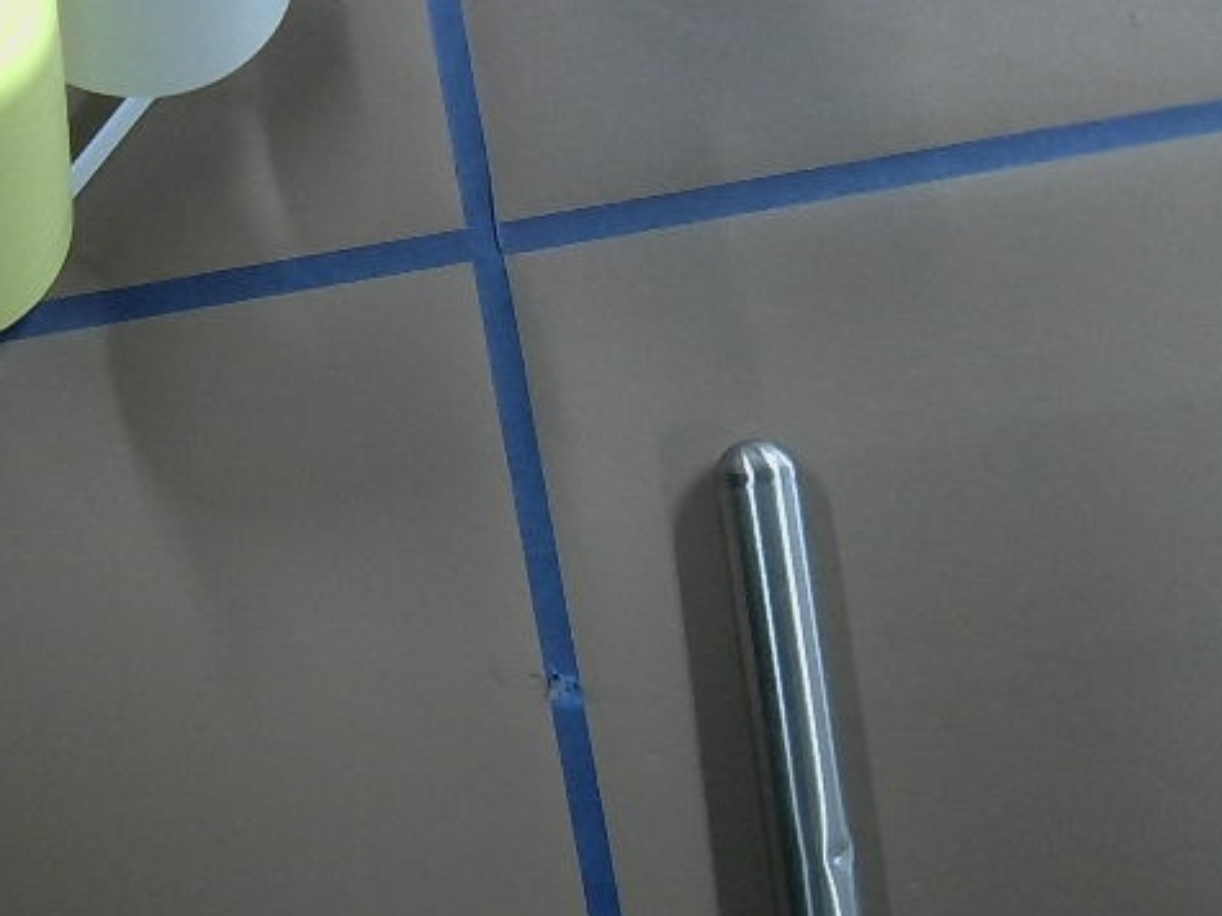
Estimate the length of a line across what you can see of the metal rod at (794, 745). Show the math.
True size ≈ 1.8 cm
Opposite edges: (770, 749), (833, 740)
Apparent size = sqrt((833 - 770)^2 + (749 - 740)^2) = 64 px
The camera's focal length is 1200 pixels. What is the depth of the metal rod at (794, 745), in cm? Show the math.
Depth = focal length * true size / apparent size = 1200 * 1.8 / 64 = 33.8 cm
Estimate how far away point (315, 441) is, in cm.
34.9
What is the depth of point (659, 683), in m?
0.353
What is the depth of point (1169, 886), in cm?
35.9
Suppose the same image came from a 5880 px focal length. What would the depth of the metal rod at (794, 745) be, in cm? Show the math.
Depth = focal length * true size / apparent size = 5880 * 1.8 / 64 = 165.4 cm
